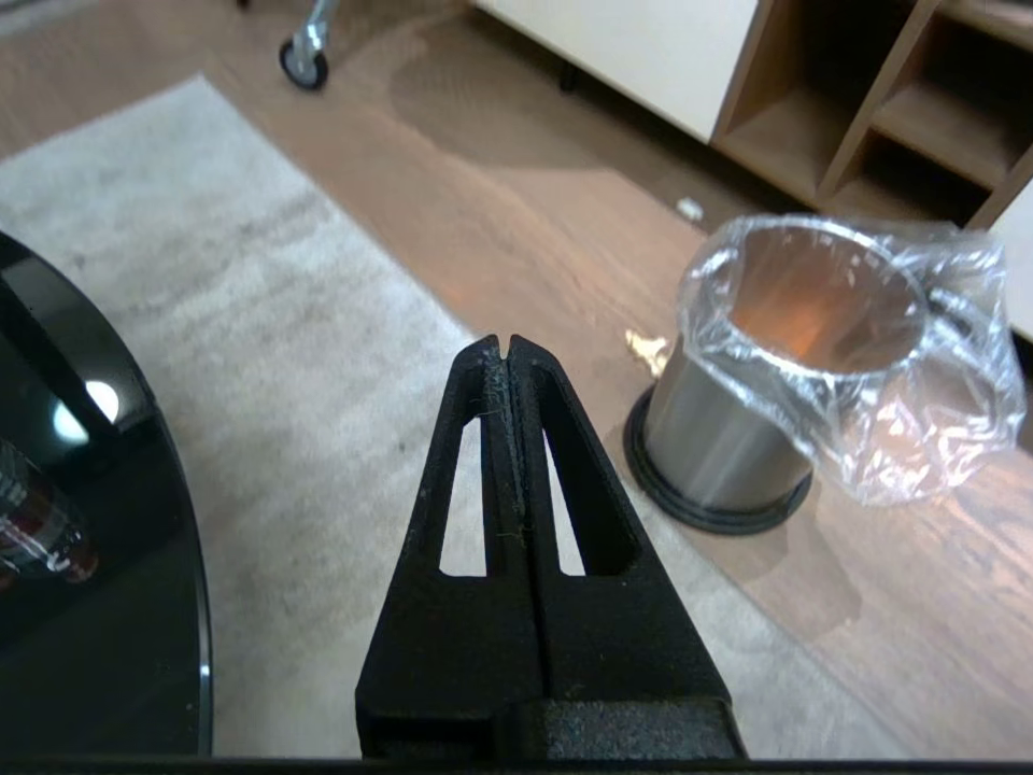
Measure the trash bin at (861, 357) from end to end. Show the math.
Real span ≈ 34.9 cm
Edges: (647, 391), (1007, 334)
Span in the image = √((1007 - 647)² + (391 - 334)²) = 364 px
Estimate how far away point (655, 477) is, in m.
0.860
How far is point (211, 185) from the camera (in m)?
1.212
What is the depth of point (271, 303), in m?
1.063
